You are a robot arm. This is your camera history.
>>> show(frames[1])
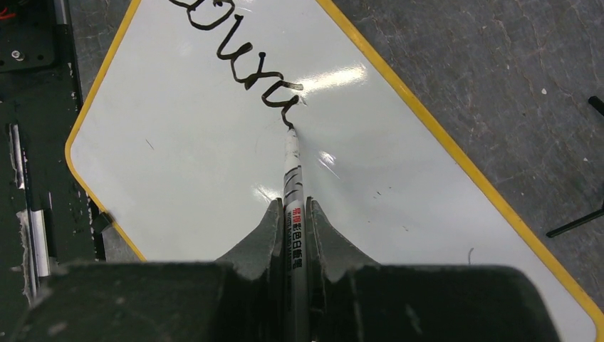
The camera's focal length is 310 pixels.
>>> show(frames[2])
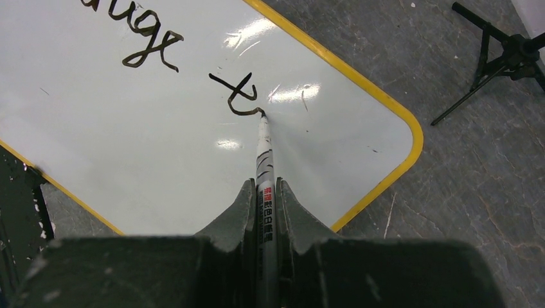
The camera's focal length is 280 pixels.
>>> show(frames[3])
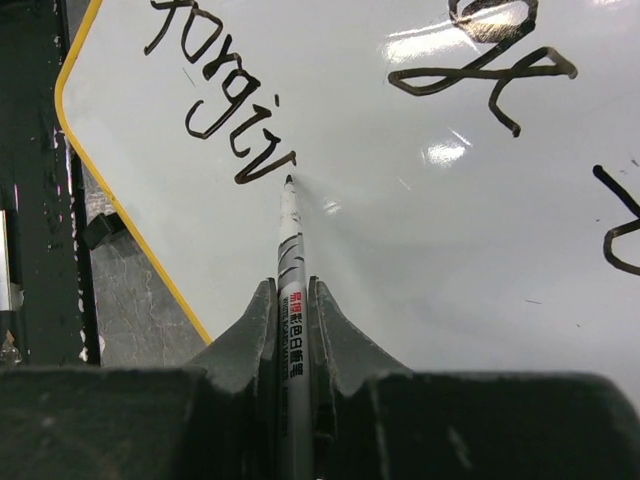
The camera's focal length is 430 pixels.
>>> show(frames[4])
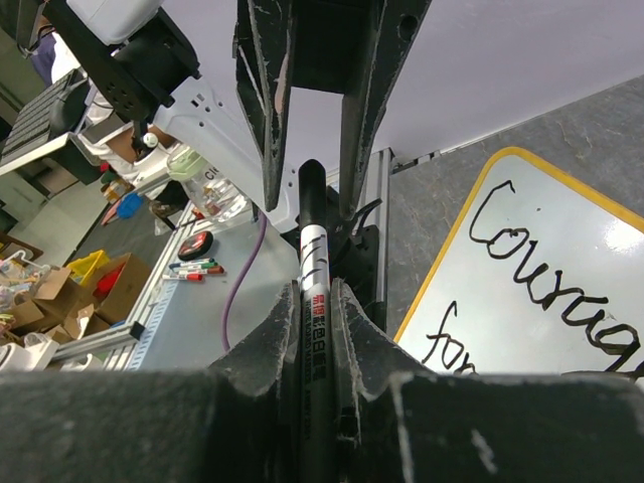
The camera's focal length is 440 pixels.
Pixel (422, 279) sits 55.8cm from the camera.
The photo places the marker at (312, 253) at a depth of 15.5cm.
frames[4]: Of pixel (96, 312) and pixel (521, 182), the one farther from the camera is pixel (96, 312).
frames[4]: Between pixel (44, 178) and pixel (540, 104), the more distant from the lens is pixel (44, 178).
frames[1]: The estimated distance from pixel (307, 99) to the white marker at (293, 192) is 7.3cm.
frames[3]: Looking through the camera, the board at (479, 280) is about 16.7cm away.
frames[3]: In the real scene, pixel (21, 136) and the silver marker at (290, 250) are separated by 25.8cm, point to point.
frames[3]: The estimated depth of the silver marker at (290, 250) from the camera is 15.6cm.
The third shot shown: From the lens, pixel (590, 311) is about 15.3cm away.
